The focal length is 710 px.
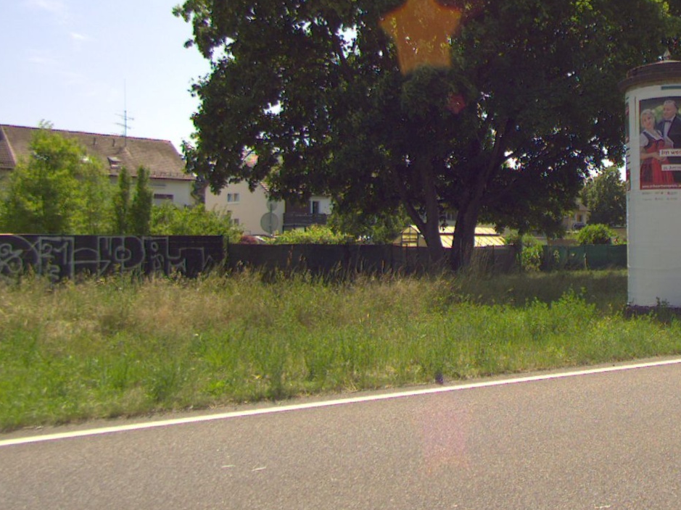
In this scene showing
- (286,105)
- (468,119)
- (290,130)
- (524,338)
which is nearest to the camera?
(524,338)

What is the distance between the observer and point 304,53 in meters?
21.1

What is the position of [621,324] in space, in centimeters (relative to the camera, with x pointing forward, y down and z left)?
(961, 96, -393)

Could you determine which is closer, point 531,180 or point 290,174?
point 531,180

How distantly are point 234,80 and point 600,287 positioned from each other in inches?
454

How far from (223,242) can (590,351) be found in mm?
23359

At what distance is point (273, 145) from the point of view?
26.1m

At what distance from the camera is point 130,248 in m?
22.9

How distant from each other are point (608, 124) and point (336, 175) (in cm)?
992

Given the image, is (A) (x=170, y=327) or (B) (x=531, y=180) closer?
(A) (x=170, y=327)

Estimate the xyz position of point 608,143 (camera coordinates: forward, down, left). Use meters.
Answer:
(23.48, -3.71, -9.23)

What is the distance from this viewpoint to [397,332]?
9044 millimetres

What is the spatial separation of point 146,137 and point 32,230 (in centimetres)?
3845

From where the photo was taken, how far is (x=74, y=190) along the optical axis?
83.5 ft

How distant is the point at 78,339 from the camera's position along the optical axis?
9071 mm

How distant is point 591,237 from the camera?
47008 mm

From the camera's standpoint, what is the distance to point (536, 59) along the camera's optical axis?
18029 millimetres

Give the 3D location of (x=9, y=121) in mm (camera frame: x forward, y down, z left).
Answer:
(57822, -9742, 24341)

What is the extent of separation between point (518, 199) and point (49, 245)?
15.4m

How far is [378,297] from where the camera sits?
11.5m

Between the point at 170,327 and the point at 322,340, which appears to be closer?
the point at 322,340

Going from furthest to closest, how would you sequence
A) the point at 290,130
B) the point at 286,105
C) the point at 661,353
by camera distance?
the point at 286,105, the point at 290,130, the point at 661,353

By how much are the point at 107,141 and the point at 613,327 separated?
56.2 m
